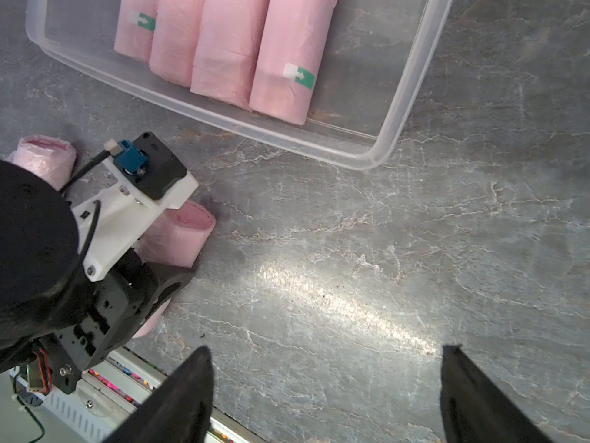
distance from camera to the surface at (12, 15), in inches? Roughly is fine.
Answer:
15 inches.
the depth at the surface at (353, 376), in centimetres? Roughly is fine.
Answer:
26 centimetres.
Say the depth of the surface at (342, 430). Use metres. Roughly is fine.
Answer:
0.27 metres.
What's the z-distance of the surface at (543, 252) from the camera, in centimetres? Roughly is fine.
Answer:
19 centimetres.
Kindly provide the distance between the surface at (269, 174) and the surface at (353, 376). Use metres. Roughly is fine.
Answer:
0.18 metres.
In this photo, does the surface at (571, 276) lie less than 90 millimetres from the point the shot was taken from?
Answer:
Nope.
